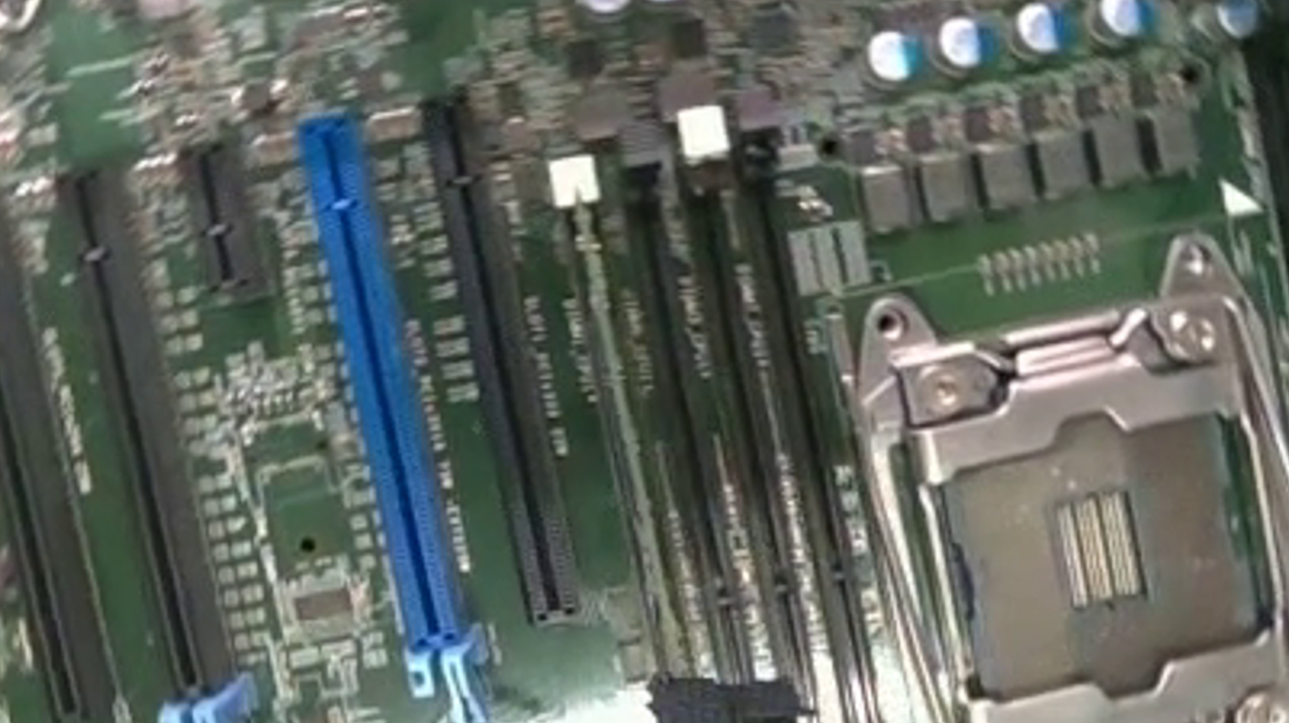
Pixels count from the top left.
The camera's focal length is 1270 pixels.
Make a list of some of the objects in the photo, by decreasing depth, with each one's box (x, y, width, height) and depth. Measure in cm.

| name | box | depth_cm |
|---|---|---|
| black memory slot | [572, 209, 126, 466] | 22.3 |
| black memory slot | [624, 164, 131, 517] | 22.2 |
| black memory slot | [685, 183, 128, 518] | 21.8 |
| black memory slot | [58, 170, 177, 521] | 21.2 |
| black memory slot | [421, 96, 161, 531] | 21.2 |
| black expansion slot | [177, 141, 93, 158] | 20.8 |

